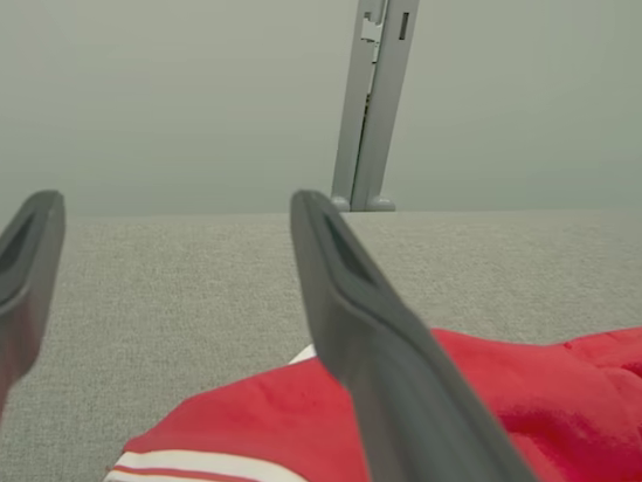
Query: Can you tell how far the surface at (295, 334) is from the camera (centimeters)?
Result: 36.5 cm
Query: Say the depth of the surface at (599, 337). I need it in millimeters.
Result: 395 mm
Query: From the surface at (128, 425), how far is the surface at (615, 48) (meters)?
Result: 0.828 m
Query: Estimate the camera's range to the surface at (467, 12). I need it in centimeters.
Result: 77.4 cm
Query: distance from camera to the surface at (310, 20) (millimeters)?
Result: 720 mm
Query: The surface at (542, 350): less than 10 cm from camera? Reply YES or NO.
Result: NO
